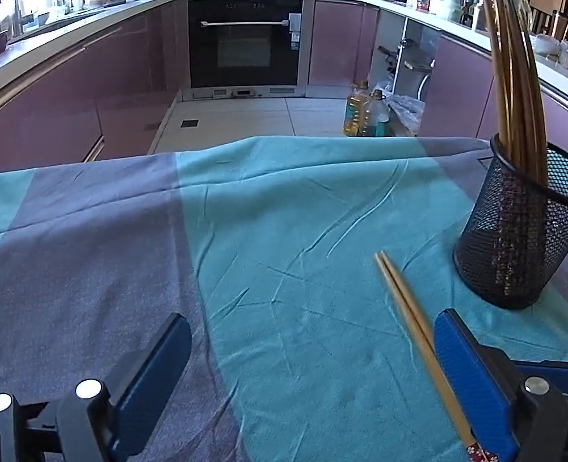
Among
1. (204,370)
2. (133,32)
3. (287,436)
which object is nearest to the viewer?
(287,436)

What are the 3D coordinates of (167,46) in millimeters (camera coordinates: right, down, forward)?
(-746, -1127, 1871)

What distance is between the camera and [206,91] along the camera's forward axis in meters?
2.262

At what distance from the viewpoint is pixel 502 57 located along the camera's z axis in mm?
188

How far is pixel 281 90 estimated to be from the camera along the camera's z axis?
2.321 meters

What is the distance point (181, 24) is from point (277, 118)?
0.914 m

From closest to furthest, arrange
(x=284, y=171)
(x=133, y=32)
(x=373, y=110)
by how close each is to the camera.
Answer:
(x=284, y=171)
(x=133, y=32)
(x=373, y=110)

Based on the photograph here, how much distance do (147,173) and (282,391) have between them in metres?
0.225

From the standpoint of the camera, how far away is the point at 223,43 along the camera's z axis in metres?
2.051

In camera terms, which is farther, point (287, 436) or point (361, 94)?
point (361, 94)

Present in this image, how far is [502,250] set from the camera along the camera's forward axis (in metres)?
0.186

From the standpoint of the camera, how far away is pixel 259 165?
30.3cm

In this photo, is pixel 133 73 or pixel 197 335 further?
pixel 133 73

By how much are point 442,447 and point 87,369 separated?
19.0 cm

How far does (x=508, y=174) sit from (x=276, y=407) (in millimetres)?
176

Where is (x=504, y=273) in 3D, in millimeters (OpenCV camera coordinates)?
(139, 28, 190)

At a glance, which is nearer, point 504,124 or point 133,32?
point 504,124

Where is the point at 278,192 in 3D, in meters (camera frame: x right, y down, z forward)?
(-0.005, -0.030, 0.275)

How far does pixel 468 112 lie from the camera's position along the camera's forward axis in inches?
41.23

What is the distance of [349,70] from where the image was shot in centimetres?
225.8

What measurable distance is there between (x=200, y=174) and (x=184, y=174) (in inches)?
0.54

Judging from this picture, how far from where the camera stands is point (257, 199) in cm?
26.9

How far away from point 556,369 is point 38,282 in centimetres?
32.1
